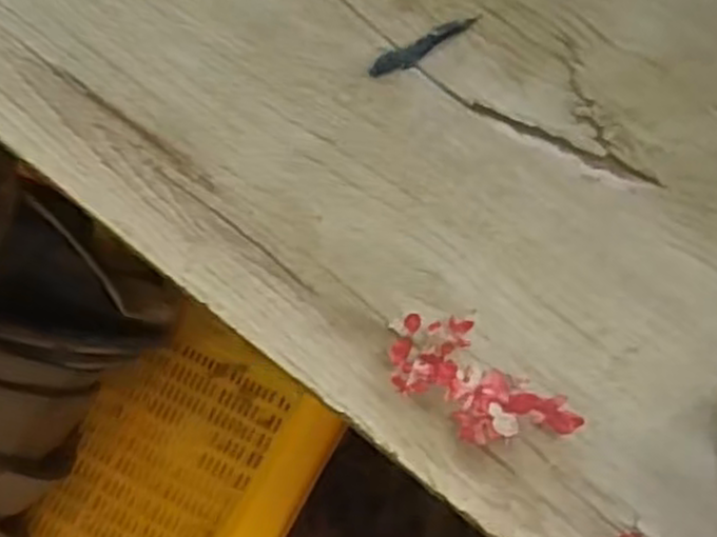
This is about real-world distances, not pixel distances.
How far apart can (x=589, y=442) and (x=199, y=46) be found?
0.718 feet

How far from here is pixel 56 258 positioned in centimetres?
59.7

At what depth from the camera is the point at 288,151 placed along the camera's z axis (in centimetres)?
33.2

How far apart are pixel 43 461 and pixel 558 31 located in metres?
0.599

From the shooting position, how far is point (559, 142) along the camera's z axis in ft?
1.103

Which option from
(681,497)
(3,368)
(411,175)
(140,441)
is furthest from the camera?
(140,441)

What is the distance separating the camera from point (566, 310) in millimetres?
316

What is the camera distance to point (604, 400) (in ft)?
1.007

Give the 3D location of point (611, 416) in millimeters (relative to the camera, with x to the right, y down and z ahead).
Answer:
(91, 54, 306)

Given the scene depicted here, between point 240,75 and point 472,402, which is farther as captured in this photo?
point 240,75

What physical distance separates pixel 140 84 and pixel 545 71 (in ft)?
0.545

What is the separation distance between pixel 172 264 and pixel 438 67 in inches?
5.27

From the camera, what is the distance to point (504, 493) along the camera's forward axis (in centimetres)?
29.5

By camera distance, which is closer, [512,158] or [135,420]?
[512,158]

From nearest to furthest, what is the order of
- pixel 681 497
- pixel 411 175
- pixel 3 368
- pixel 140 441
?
pixel 681 497 → pixel 411 175 → pixel 3 368 → pixel 140 441

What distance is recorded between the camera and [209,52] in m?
0.345

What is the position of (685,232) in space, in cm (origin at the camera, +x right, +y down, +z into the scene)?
(12.7, -1.4, 32.7)

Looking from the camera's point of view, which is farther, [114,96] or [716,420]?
[114,96]

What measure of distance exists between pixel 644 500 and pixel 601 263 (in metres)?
0.087

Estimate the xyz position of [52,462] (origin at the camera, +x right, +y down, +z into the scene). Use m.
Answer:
(-0.277, 0.176, 0.751)

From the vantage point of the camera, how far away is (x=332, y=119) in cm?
33.6

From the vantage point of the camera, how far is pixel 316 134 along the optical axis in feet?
1.095

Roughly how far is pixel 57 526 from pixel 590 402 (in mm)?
634
